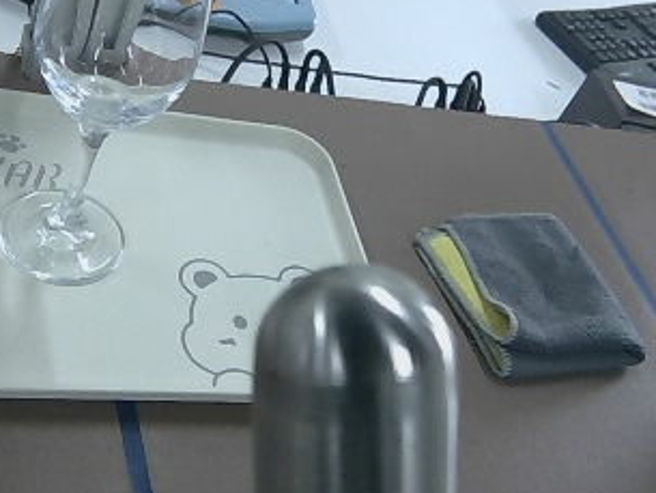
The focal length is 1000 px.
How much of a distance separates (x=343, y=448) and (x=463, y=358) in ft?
1.718

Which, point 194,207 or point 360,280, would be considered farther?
point 194,207

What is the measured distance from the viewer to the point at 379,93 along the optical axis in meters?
0.971

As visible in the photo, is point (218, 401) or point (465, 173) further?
point (465, 173)

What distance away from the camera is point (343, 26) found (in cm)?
103.8

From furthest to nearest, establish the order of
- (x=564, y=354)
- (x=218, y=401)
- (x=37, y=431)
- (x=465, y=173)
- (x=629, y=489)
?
1. (x=465, y=173)
2. (x=564, y=354)
3. (x=629, y=489)
4. (x=218, y=401)
5. (x=37, y=431)

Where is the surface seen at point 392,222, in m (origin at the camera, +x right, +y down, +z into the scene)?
(0.043, -0.016, 0.678)

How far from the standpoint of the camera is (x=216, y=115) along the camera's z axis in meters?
0.684

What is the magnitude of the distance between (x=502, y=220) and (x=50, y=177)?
310 millimetres

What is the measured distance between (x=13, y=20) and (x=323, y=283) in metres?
0.800

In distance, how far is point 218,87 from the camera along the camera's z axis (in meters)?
0.712

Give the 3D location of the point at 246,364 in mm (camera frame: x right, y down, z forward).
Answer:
(-44, 64, 541)

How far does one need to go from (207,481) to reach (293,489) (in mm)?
397

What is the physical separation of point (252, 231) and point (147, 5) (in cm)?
20.6

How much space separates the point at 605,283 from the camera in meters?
0.692

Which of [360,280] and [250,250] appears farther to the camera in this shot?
[250,250]

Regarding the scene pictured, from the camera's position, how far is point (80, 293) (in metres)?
0.531

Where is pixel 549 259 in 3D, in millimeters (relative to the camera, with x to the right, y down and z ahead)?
(150, 8, 688)

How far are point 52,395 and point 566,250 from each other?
0.379m

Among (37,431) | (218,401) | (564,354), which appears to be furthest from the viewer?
(564,354)

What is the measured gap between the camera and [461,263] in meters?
0.656

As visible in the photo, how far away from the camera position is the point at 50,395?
47.7 centimetres

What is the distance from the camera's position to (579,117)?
103.7cm
